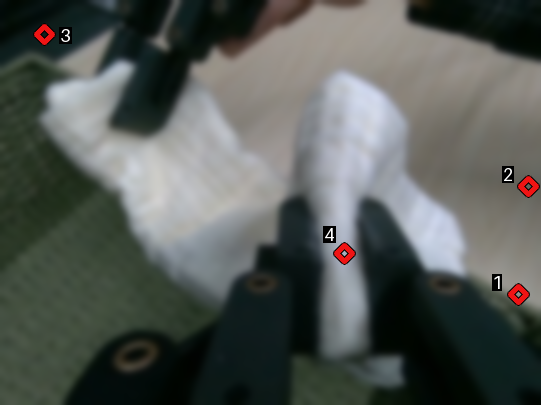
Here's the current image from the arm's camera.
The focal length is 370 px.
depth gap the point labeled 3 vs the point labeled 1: 133 cm
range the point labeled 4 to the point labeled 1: 29 cm
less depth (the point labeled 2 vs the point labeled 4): the point labeled 4
